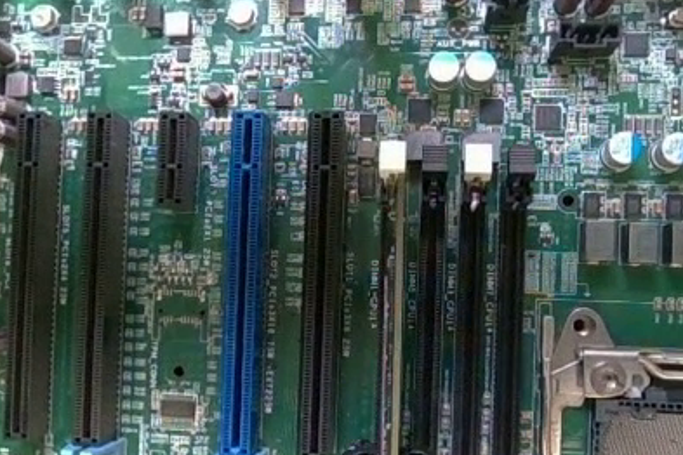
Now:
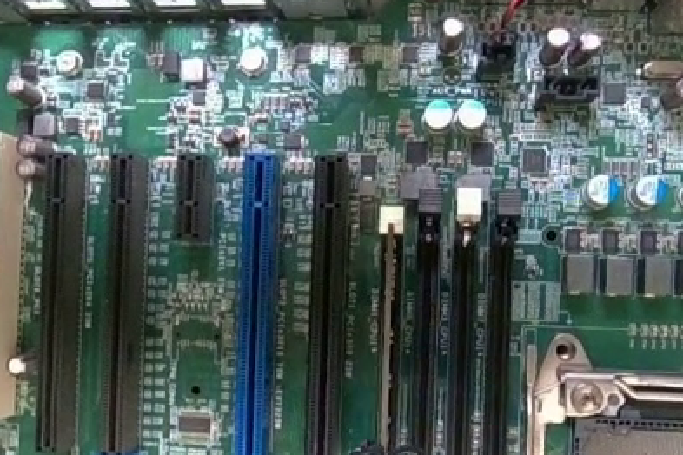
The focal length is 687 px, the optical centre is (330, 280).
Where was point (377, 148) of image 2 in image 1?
[377, 107]
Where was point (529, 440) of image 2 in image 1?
[544, 424]
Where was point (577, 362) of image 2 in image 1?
[597, 338]
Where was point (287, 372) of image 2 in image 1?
[279, 351]
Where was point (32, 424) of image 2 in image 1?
[1, 409]
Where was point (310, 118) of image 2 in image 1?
[304, 75]
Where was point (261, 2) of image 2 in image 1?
out of view
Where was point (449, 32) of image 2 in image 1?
out of view
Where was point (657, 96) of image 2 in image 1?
out of view
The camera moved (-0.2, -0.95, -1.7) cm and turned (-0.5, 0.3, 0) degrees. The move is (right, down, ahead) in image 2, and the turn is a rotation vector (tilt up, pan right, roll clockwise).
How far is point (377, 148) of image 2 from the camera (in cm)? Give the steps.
Same point in image 1: (377, 107)
Lens distortion: small
Without the rotation = (377, 107) rotated by (0.5, -0.3, 0) degrees = (373, 101)
Disparity in y = 101 - 148 = -47 px
Pixels from centre = 101 - 280 = -179 px
Depth = (focal length * move down - pixels from centre * move ahead) / disparity = (687 * (-0.95) - (-179) * (-1.7)) / (-47) = (-652.65 - 304.3) / (-47) = -956.95 / (-47) = 20.4 cm
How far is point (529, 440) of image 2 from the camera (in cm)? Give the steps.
Same point in image 1: (544, 424)
Lens distortion: small
Without the rotation = (544, 424) rotated by (0.5, -0.3, 0) degrees = (540, 418)
Disparity in y = 418 - 440 = -22 px
Pixels from centre = 418 - 280 = 138 px
Depth = (focal length * move down - pixels from centre * move ahead) / disparity = (687 * (-0.95) - 138 * (-1.7)) / (-22) = (-652.65 - (-234.6)) / (-22) = -418.05 / (-22) = 19.0 cm
